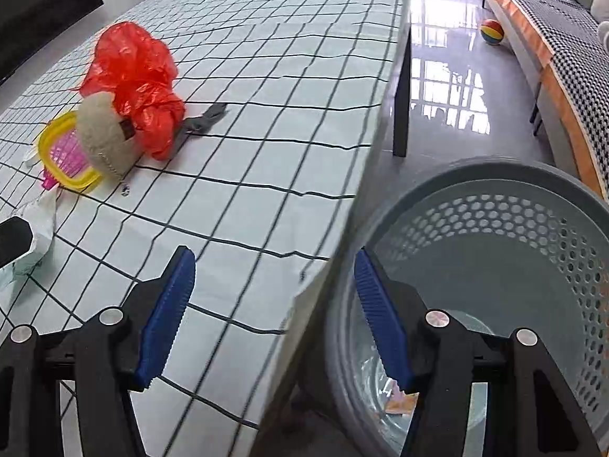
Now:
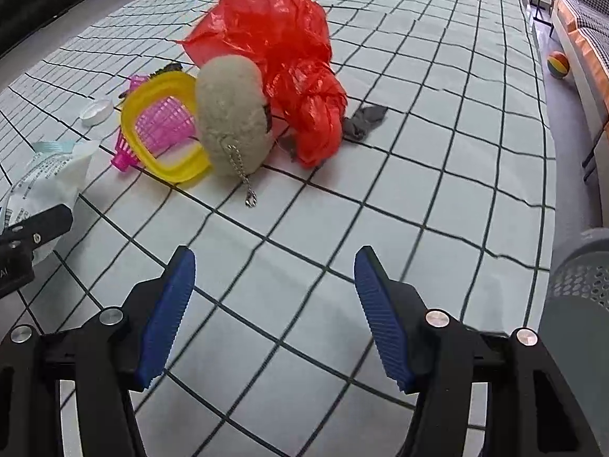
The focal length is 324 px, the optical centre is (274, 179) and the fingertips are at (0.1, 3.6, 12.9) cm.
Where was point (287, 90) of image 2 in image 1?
[132, 108]
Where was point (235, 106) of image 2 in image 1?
[97, 126]
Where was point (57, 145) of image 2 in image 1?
[10, 185]
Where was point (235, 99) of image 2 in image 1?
[96, 122]
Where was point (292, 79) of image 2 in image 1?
[133, 99]
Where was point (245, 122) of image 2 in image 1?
[106, 136]
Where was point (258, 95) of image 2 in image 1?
[113, 116]
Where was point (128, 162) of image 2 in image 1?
[52, 183]
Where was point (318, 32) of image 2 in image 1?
[155, 61]
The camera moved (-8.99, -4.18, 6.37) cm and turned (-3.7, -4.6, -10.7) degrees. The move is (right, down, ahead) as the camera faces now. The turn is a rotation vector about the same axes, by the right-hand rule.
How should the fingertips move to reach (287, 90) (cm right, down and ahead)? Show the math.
Same point in image 1: (132, 108)
Lens distortion: too large to triangulate
Estimated depth: about 18.2 cm
Right of the camera: about 0.7 cm
Down from the camera: about -5.2 cm
From the fingertips = (right, down, depth) - fingertips = (0.7, -5.2, 18.2) - (0.1, 3.6, 12.9) = (0.6, -8.8, 5.3) cm
Would the fingertips close on that exact spot? no
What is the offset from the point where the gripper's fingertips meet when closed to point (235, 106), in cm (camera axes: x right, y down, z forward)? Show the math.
Same point in image 1: (97, 126)
Lens distortion: too large to triangulate
Estimated depth: about 17.1 cm
Right of the camera = (x - centre x) * depth / focal length = (235 - 274) * 17.1 / 324 = -2.1 cm
Down from the camera = (y - centre y) * depth / focal length = (106 - 179) * 17.1 / 324 = -3.9 cm
From the fingertips = (right, down, depth) - fingertips = (-2.1, -3.9, 17.1) - (0.1, 3.6, 12.9) = (-2.2, -7.5, 4.2) cm
Would the fingertips close on that exact spot? no
